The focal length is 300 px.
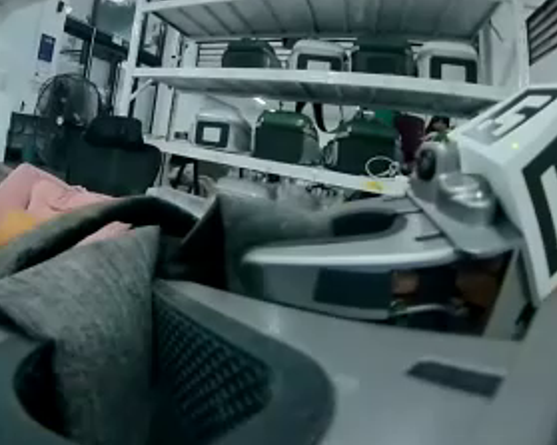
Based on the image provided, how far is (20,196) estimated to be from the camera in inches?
34.21

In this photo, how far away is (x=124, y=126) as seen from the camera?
1.41 metres

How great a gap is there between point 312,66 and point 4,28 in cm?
459.2

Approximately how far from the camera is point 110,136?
1409 mm

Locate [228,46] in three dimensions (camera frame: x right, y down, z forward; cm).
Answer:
(-22.7, -102.3, 160.3)

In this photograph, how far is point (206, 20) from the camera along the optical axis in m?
1.68

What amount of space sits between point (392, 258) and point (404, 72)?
1.56 m

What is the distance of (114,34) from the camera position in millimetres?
5010

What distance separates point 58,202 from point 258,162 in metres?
0.97

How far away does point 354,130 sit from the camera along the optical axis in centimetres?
149.4

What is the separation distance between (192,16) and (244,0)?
441mm

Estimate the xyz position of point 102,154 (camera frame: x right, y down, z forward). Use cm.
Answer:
(-93.2, -34.2, 142.6)

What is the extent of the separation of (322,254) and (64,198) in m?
1.04

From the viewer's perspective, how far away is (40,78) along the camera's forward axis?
135.86 inches

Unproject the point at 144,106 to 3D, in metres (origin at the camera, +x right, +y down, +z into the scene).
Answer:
(-3.265, -2.913, 6.808)

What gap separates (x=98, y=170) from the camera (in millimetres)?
1424

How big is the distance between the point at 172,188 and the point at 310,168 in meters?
1.18

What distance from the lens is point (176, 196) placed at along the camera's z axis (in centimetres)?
204.9
